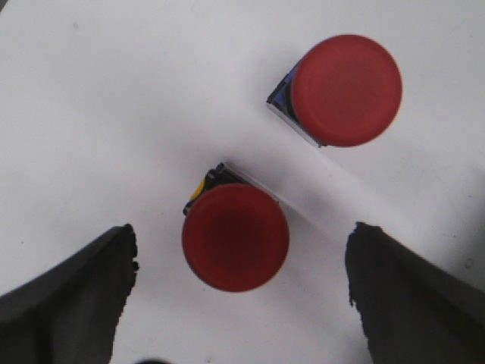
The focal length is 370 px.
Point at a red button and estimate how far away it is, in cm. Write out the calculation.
Location: (235, 233)
Edge pixels: (191, 208), (280, 267)
Span in pixels = √((280 - 191)² + (267 - 208)²) = 107 px
Real span ≈ 3.8 cm
Distance from the camera = focal length × real span / span in pixels = 370 × 3.8 / 107 = 13.1 cm
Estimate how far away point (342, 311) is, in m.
0.213
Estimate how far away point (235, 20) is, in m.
0.200
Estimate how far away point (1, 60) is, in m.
0.200
